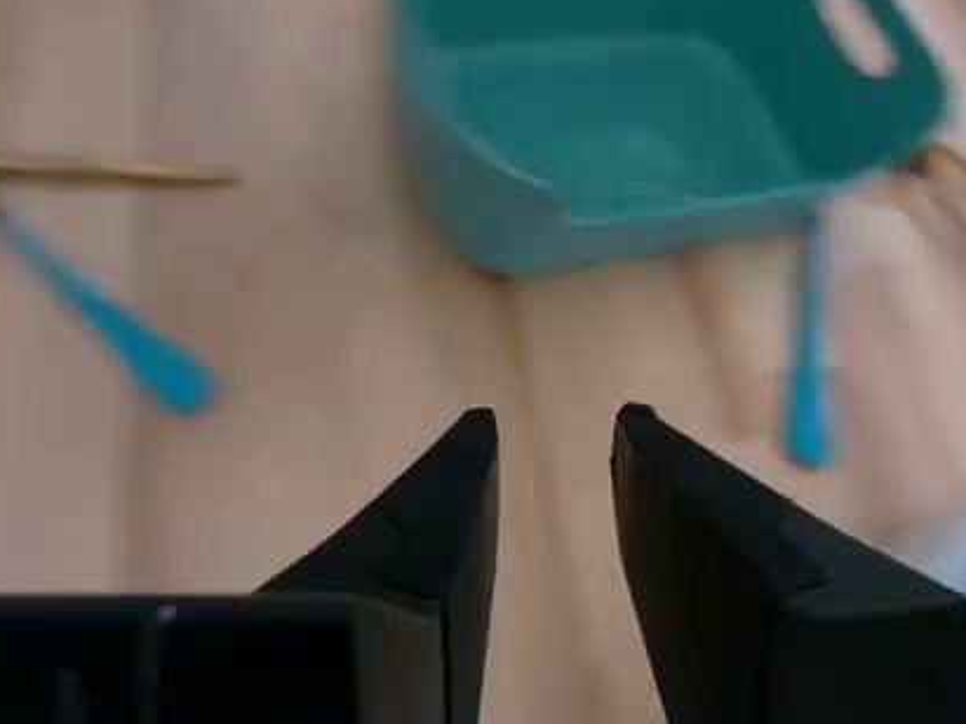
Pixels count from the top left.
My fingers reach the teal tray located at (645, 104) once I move 2 inches to the right, 1 inch up and 11 inches forward.
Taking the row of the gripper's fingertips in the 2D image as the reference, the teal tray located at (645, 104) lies above it.
